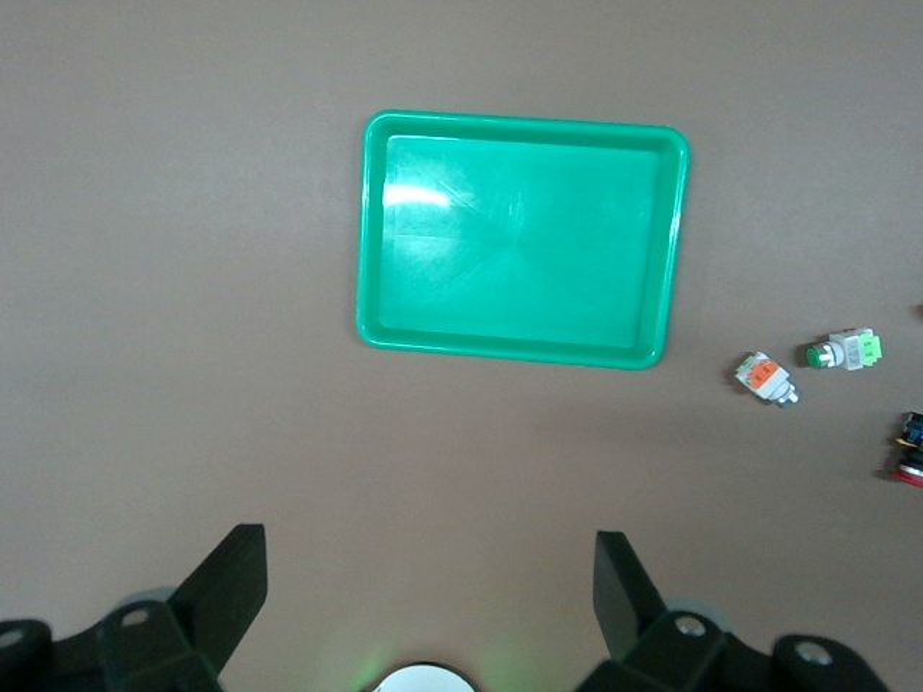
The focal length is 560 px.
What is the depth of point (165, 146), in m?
0.624
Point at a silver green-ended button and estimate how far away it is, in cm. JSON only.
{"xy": [844, 353], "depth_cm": 58.9}
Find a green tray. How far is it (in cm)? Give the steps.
Pixel: (519, 351)
Endpoints: (359, 229), (677, 250)
Span in pixels = √((677 - 359)² + (250 - 229)²) = 319 px
Actual span ≈ 33.8 cm
Depth = focal length × actual span / span in pixels = 560 × 33.8 / 319 = 59.3 cm
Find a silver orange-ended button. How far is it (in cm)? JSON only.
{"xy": [765, 378], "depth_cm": 59.9}
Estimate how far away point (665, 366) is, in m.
0.632
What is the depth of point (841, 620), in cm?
67.3
